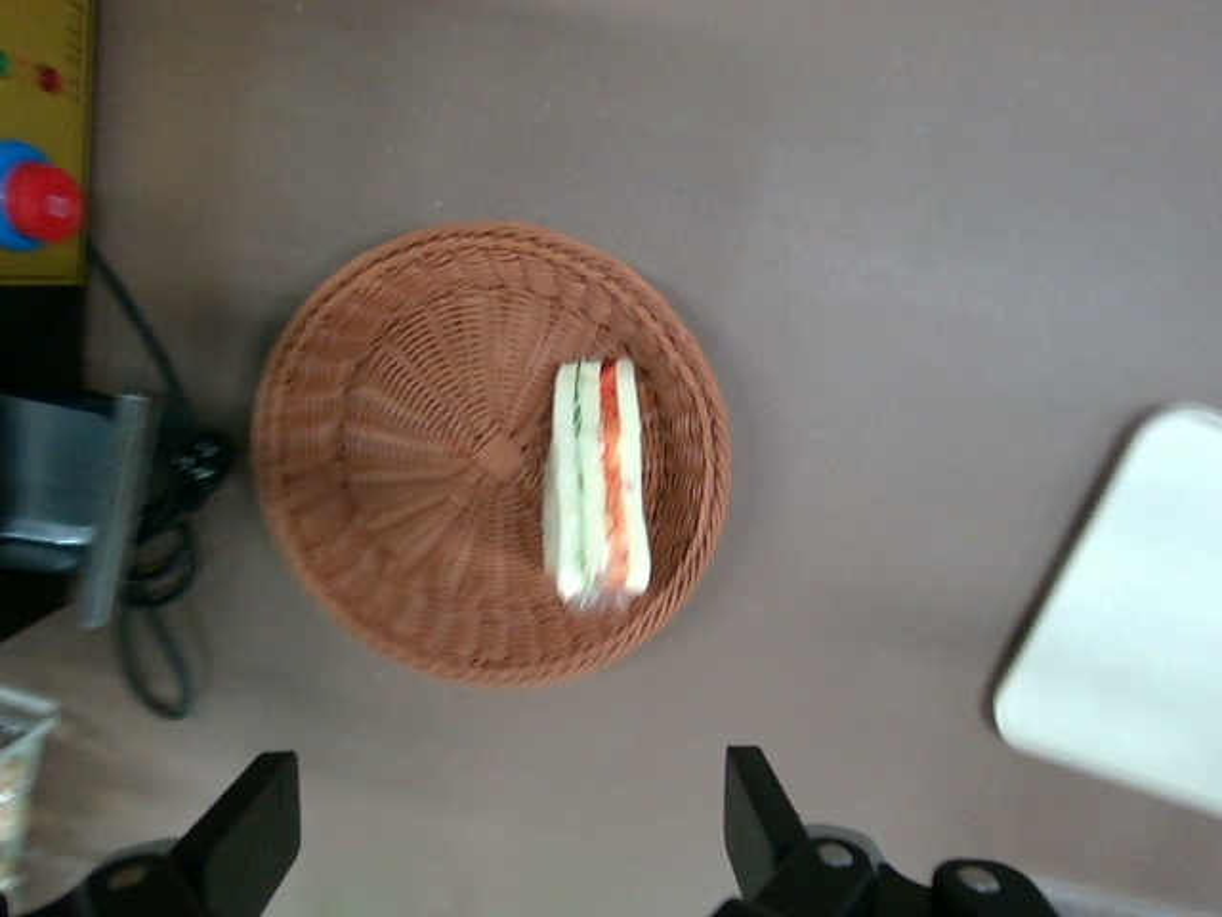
### Quick check: width of the basket at (382,461)?
A. 41 cm B. 21 cm C. 58 cm D. 29 cm
D

### Please report the distance between the lens and the basket at (382,461).
A. 104 cm B. 24 cm C. 50 cm
C

